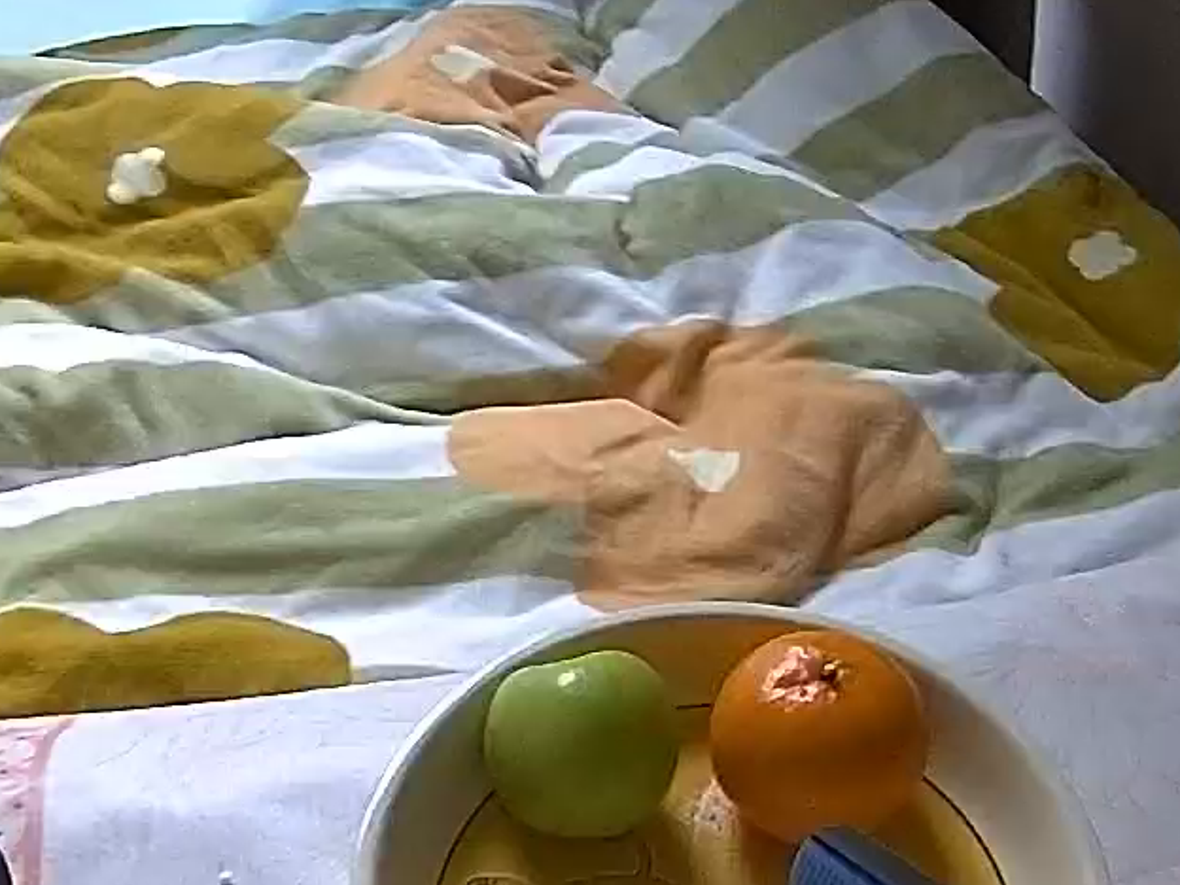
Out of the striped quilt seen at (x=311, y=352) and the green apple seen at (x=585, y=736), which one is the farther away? The striped quilt.
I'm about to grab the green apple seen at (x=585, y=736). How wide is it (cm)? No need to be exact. About 5 cm.
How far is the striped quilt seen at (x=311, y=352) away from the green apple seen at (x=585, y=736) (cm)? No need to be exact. About 55 cm.
